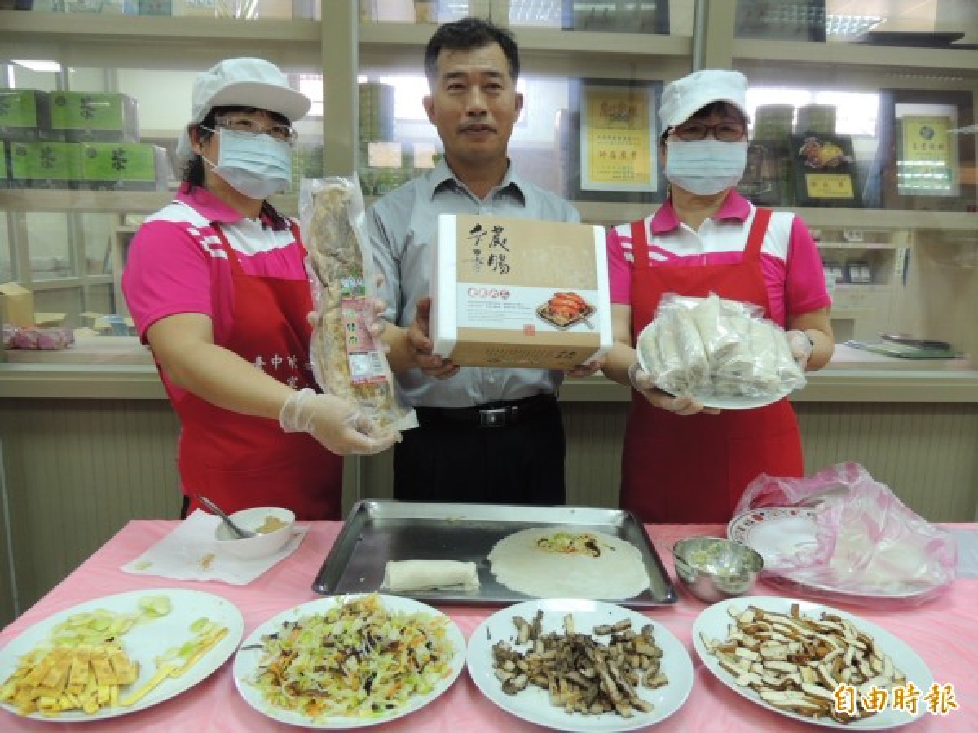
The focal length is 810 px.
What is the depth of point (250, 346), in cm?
160.4
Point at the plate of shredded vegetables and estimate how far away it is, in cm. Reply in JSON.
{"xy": [349, 660], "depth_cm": 106.9}
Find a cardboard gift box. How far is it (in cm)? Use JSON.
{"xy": [519, 292], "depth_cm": 136.6}
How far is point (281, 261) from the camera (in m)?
1.665
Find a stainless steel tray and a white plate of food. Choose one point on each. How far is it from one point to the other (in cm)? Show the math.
Stainless steel tray: at (466, 543), depth ≈ 145.1 cm
White plate of food: at (820, 689), depth ≈ 103.0 cm
Gap across the image ≈ 46.8 cm
Depth gap = 145.1 − 103.0 = 42.1 cm
Straight-line distance = √(gap across the image² + depth gap²) = √(46.8² + 42.1²) = 62.9 cm
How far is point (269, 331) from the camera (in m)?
1.611
